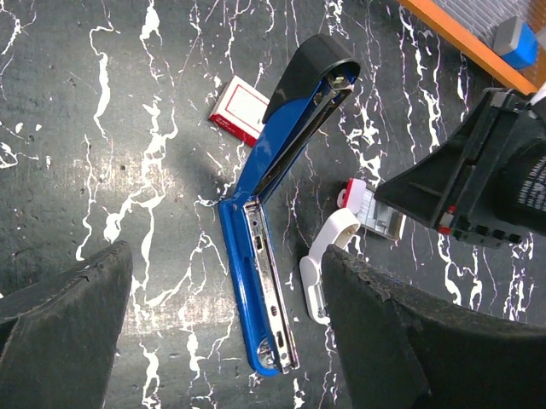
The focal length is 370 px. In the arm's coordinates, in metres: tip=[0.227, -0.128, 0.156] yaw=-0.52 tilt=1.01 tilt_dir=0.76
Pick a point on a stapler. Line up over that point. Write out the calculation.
Stapler: pixel (319, 76)
Spot straight below the gripper: (149, 244)
Gap right in the image ≈ 0.048 m
Gap up in the image ≈ 0.082 m
Image right, in the arm's axes = (cos(yaw), sin(yaw)) = (cos(-0.52), sin(-0.52)) = (0.868, -0.497)
Image up, in the arm's axes = (-sin(yaw), cos(yaw)) = (0.497, 0.868)
Move = gap right × image right + gap up × image up = 0.048 × (0.868, -0.497) + 0.082 × (0.497, 0.868) = (0.082, 0.047) m
Goal = tip + move = (0.227, -0.128) + (0.082, 0.047) = (0.309, -0.081) m
Length of the move = √(0.082² + 0.047²) = 0.095 m
Lined up to begin with (within 0.02 m)? 0.095 ≥ 0.02, so no
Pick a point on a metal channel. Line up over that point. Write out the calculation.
Metal channel: pixel (284, 354)
Spot straight below the gripper: (149, 244)
Gap right in the image ≈ 0.101 m
Gap up in the image ≈ -0.086 m
Image right, in the arm's axes = (cos(yaw), sin(yaw)) = (cos(-0.52), sin(-0.52)) = (0.868, -0.497)
Image up, in the arm's axes = (-sin(yaw), cos(yaw)) = (0.497, 0.868)
Move = gap right × image right + gap up × image up = 0.101 × (0.868, -0.497) + (-0.086) × (0.497, 0.868) = (0.045, -0.125) m
Goal = tip + move = (0.227, -0.128) + (0.045, -0.125) = (0.272, -0.253) m
Length of the move = √(0.045² + (-0.125)²) = 0.133 m
Lined up to begin with (within 0.02 m)? 0.133 ≥ 0.02, so no
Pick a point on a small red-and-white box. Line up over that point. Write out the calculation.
Small red-and-white box: pixel (241, 106)
Spot straight below the gripper: (149, 244)
Gap right in the image ≈ 0.069 m
Gap up in the image ≈ 0.112 m
Image right, in the arm's axes = (cos(yaw), sin(yaw)) = (cos(-0.52), sin(-0.52)) = (0.868, -0.497)
Image up, in the arm's axes = (-sin(yaw), cos(yaw)) = (0.497, 0.868)
Move = gap right × image right + gap up × image up = 0.069 × (0.868, -0.497) + 0.112 × (0.497, 0.868) = (0.116, 0.063) m
Goal = tip + move = (0.227, -0.128) + (0.116, 0.063) = (0.343, -0.065) m
Length of the move = √(0.116² + 0.063²) = 0.132 m
Lined up to begin with (within 0.02 m)? 0.132 ≥ 0.02, so no
